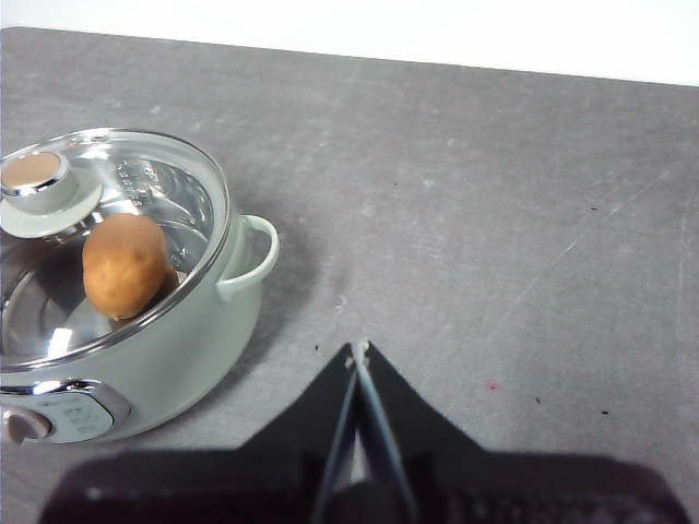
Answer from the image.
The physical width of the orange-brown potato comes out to 0.07 meters.
